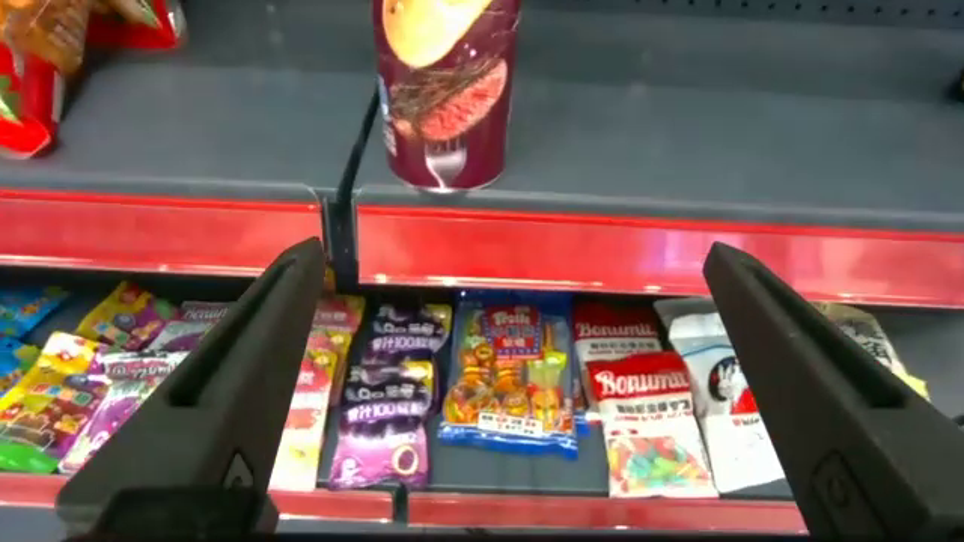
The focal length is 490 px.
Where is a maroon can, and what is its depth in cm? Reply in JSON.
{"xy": [446, 91], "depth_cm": 20.8}
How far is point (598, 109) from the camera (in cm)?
31.8
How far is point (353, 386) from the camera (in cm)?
60.7
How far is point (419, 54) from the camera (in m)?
0.200
